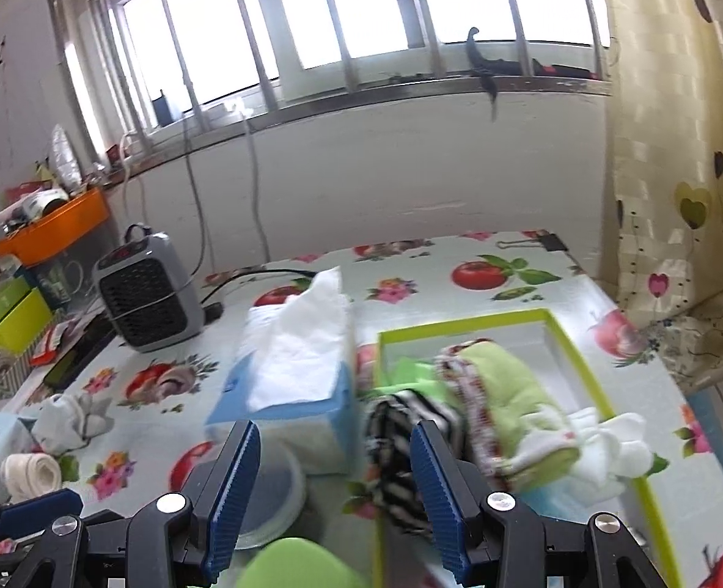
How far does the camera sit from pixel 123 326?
38.7 cm

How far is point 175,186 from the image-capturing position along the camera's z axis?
0.65 meters

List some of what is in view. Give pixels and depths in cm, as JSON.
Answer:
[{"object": "lime-rimmed white tray", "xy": [463, 326], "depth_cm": 30.2}, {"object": "crumpled black-and-white striped cloth", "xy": [399, 463], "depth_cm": 17.6}]

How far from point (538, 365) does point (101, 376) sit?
49.6 centimetres

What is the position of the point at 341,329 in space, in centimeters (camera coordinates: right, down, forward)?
(-1.4, 2.5, 26.1)

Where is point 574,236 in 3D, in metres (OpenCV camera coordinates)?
(0.378, -0.111, 0.587)

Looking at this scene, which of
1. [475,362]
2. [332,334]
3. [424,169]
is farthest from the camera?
[424,169]

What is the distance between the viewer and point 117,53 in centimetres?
53.2

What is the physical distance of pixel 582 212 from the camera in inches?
22.19

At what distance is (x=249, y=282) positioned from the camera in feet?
1.72

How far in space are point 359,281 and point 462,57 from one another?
431 mm

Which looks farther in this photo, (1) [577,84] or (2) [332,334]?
(1) [577,84]

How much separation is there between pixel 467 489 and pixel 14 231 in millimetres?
838

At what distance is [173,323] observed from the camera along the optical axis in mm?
395

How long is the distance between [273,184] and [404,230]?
0.785 feet

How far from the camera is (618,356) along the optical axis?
268 mm

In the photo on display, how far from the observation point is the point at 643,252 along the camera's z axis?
0.49 metres

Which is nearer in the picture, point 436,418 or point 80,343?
point 436,418
